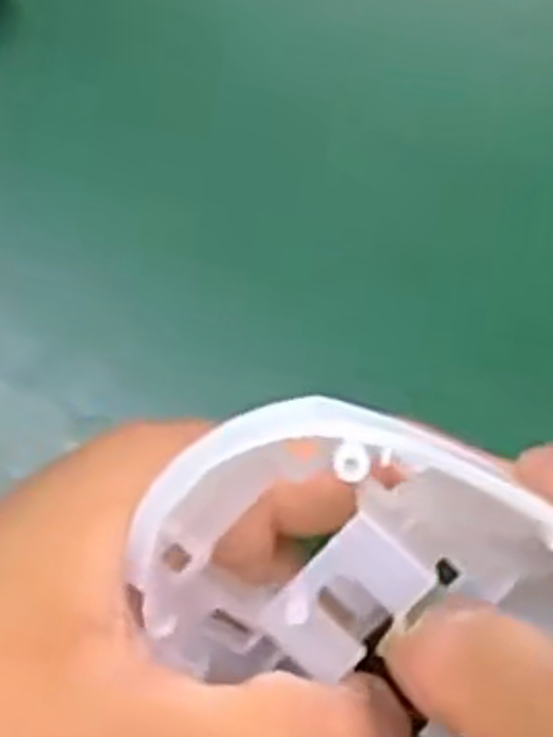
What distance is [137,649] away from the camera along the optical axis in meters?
0.15

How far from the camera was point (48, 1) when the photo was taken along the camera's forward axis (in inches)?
10.69

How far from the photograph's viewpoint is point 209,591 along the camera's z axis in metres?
0.17

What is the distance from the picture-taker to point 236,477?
0.16 meters

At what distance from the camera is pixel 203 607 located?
168 millimetres

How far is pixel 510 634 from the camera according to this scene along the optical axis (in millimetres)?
151
